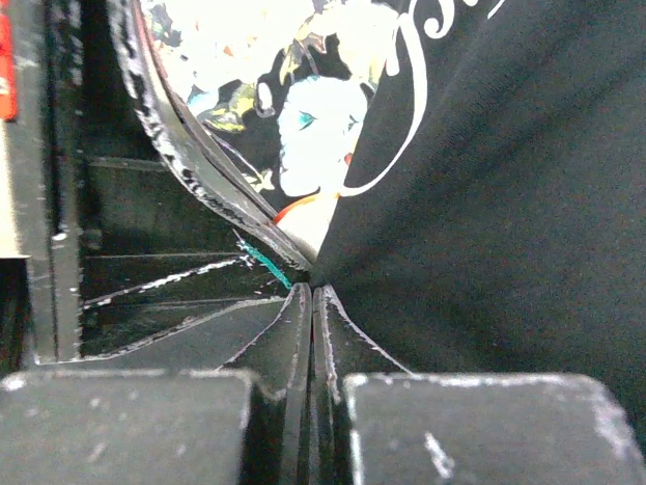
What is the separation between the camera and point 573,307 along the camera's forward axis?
0.457ft

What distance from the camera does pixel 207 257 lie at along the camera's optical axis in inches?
5.10

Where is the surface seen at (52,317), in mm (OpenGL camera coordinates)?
(-62, -17, -102)

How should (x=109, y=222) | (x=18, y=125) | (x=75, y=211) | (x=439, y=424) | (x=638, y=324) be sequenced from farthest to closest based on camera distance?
(x=638, y=324) → (x=109, y=222) → (x=75, y=211) → (x=18, y=125) → (x=439, y=424)

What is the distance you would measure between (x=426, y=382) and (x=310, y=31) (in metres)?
0.180

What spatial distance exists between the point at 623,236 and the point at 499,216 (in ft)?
0.120

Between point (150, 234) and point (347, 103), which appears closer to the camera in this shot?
point (150, 234)

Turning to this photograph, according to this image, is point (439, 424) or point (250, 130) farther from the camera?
point (250, 130)

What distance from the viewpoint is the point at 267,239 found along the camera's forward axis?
0.132 m

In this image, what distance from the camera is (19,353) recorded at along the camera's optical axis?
0.341ft

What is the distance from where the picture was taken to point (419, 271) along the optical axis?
0.501 ft

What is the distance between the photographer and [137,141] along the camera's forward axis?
0.295ft

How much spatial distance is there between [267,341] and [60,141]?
0.053 m

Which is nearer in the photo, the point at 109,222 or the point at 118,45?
the point at 118,45

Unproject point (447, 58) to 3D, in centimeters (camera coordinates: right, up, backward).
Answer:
(3.7, 5.4, -13.3)

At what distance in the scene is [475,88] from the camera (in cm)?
13.2

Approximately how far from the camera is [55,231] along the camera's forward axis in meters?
0.083

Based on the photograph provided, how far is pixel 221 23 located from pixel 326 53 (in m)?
0.057

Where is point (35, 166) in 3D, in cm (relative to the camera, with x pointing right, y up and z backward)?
(-4.3, 1.1, -6.6)

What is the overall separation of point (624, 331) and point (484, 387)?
12.8 cm

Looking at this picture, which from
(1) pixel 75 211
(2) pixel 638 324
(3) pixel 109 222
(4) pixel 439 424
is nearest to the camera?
(4) pixel 439 424

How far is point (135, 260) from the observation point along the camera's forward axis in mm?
119

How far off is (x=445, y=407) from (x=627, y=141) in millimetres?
143
